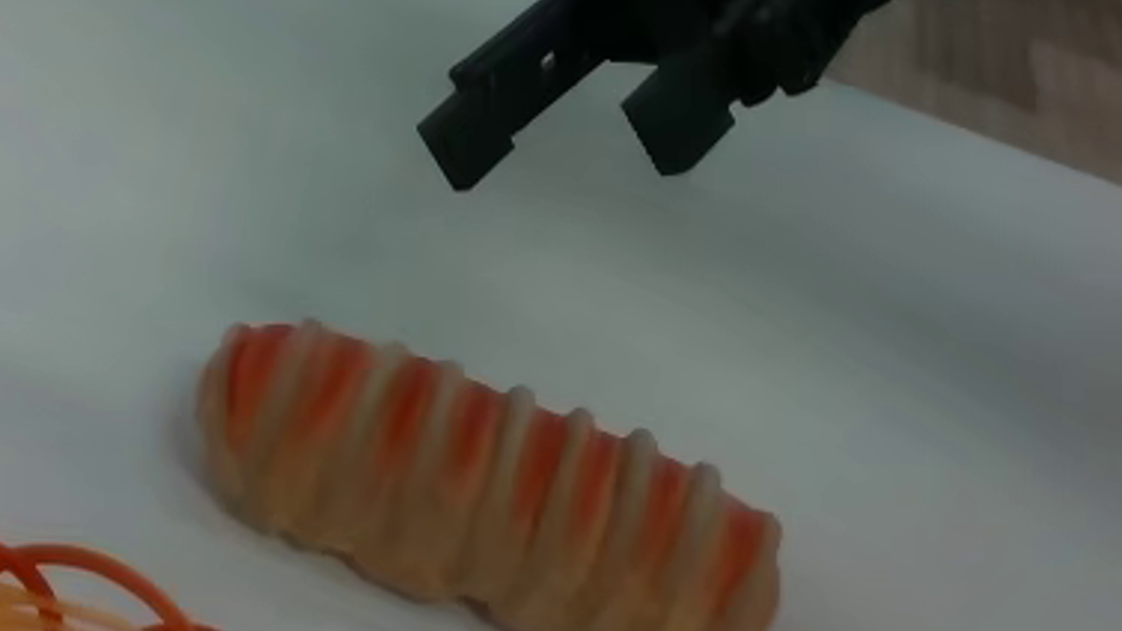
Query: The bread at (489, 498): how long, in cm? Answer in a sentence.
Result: I'd put the bread at (489, 498) at 13.7 cm.
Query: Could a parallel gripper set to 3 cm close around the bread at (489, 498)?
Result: no
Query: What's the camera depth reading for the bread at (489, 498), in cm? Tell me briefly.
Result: 40.1 cm, roughly.
